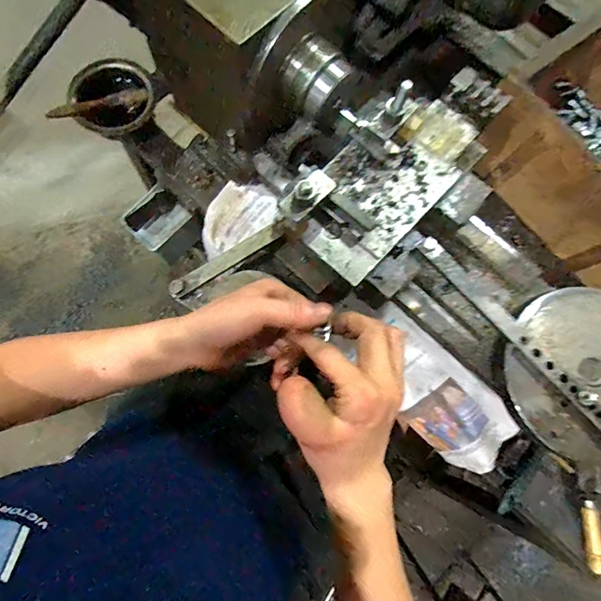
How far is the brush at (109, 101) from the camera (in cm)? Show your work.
Opposite edges: (48, 111), (148, 97)
Actual size across the line of sight ≈ 15.5 cm
Apparent size = √((148 - 48)² + (111 - 97)²) = 101 px
Focal length ≈ 400 px
Distance from the camera = focal length × actual size / apparent size = 400 × 15.5 / 101 = 61.4 cm
